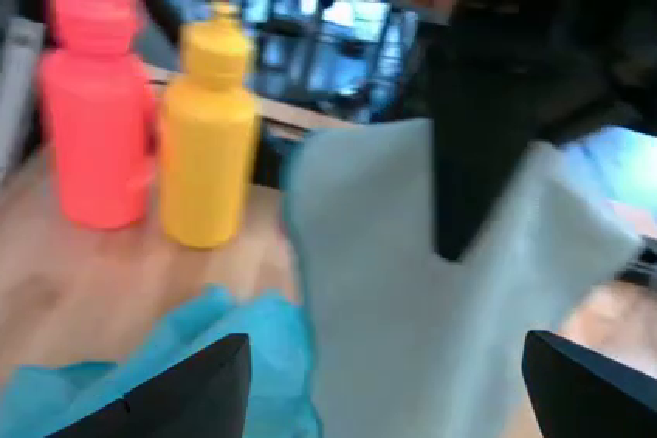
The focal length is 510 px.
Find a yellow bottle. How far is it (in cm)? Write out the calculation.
Location: (209, 106)
Edges: (161, 121), (257, 127)
Span in the image = sqrt((257 - 161)**2 + (127 - 121)**2) = 96 px
True span ~ 7.0 cm
Depth = focal length * true span / span in the image = 510 * 7.0 / 96 = 37.2 cm
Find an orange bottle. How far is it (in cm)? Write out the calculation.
Location: (96, 93)
Edges: (44, 113), (152, 113)
Span in the image = 152 - 44 = 108 px
True span ~ 7.5 cm
Depth = focal length * true span / span in the image = 510 * 7.5 / 108 = 35.4 cm
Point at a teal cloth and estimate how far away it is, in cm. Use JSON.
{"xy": [51, 395], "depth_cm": 29.5}
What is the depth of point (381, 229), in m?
0.188
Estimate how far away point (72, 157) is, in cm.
38.0
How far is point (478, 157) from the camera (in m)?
0.166
